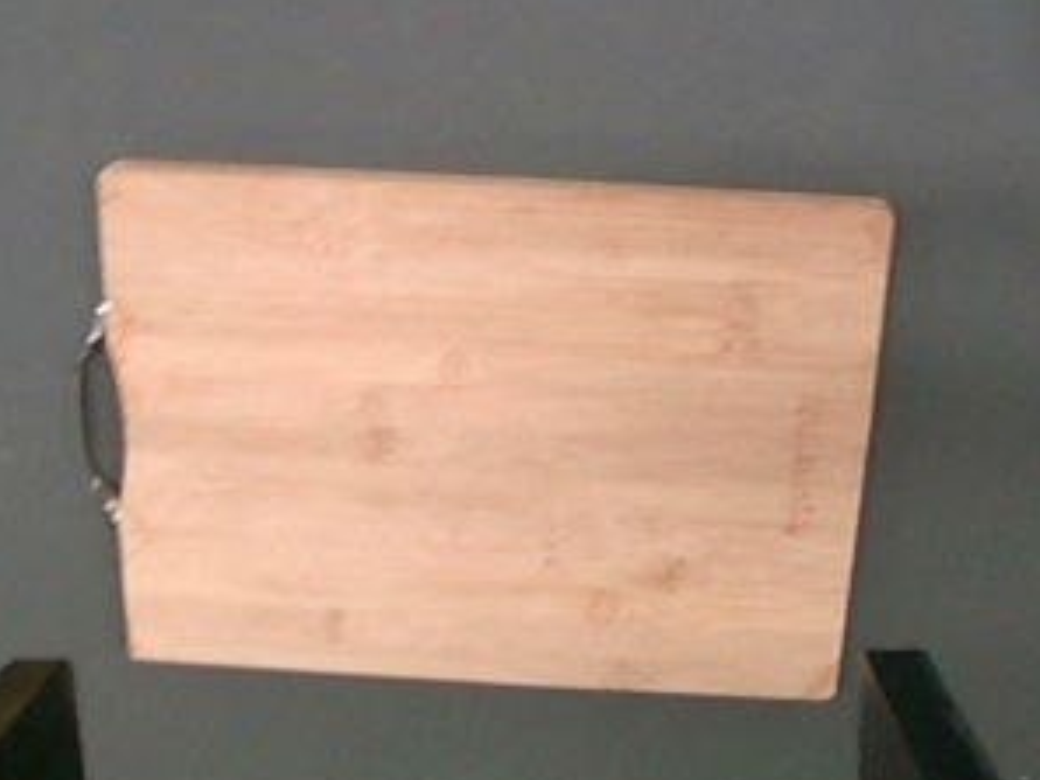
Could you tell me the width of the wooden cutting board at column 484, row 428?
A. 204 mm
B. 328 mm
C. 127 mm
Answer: B
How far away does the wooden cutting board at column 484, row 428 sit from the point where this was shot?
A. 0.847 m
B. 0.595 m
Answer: B
